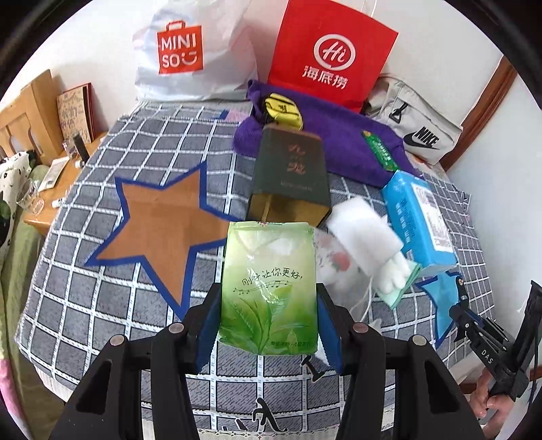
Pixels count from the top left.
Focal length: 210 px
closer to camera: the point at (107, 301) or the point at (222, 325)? The point at (222, 325)
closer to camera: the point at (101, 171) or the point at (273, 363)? The point at (273, 363)
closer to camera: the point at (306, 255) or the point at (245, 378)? The point at (306, 255)
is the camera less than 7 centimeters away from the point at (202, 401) No
